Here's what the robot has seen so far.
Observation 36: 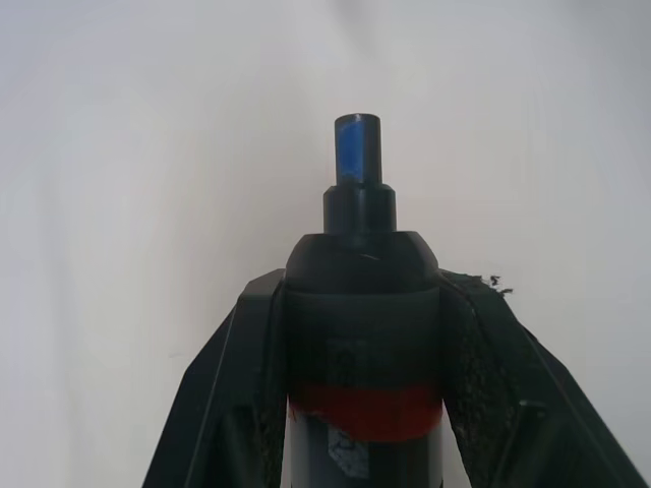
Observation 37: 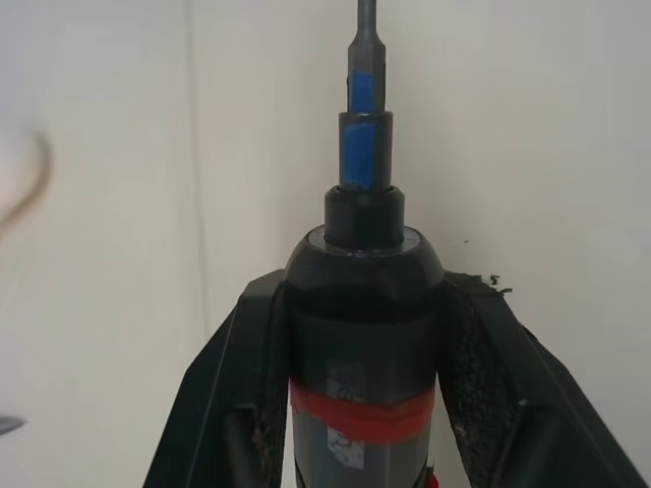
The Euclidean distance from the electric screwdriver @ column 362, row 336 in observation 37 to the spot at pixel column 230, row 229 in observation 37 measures 5.8 inches.
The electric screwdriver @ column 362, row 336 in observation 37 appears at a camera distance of 2.9 inches.
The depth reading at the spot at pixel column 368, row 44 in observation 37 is 2.9 inches.
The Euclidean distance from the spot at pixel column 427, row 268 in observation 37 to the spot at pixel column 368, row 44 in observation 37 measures 1.7 inches.
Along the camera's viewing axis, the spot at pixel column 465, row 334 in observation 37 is 2.9 inches out.
